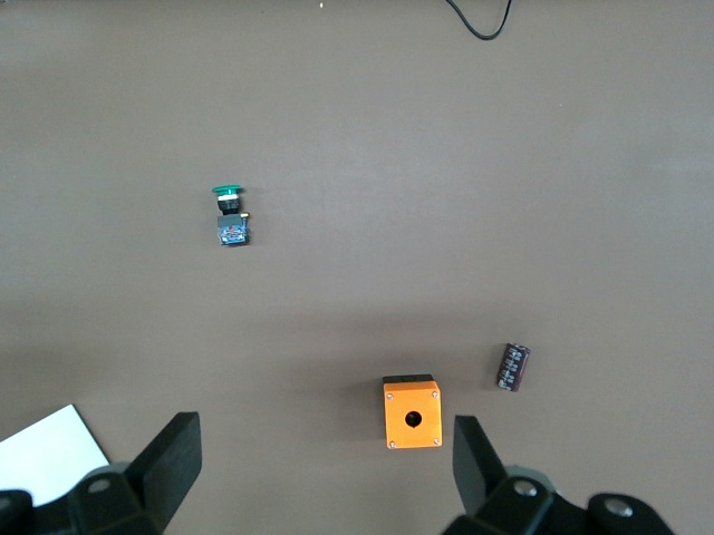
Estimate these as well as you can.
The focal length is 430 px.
Input: How far does point x=73, y=273 lie from the point of view of this shot? A rough figure will do.
Output: 61cm
Input: What is the Euclidean distance between point x=175, y=145 and the small dark cylinder located at x=512, y=367? A rough figure will do.
Output: 56cm
